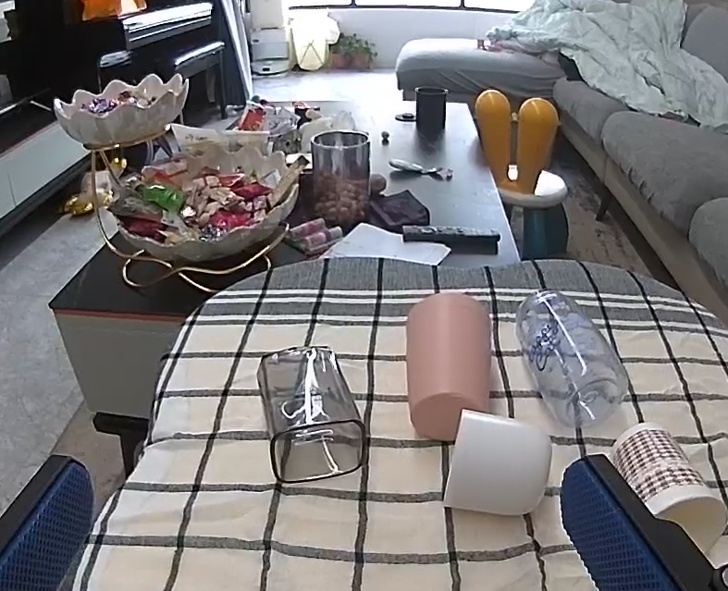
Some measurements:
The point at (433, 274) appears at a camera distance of 0.64 m.
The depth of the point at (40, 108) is 2.02 m.
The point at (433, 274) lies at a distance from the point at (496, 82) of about 2.07 m.
